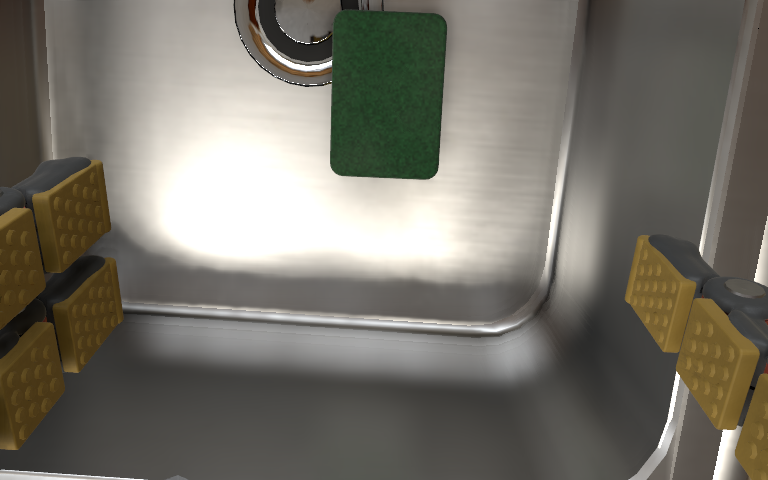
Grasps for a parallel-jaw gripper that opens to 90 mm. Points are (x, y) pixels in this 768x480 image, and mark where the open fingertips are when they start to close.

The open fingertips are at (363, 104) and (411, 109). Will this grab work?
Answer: No

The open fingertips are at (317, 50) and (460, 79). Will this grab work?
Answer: Yes

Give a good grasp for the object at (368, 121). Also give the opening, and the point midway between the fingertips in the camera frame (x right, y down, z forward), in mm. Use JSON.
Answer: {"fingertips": [[318, 92], [458, 99]], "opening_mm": 86, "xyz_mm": [3, -89, 408]}

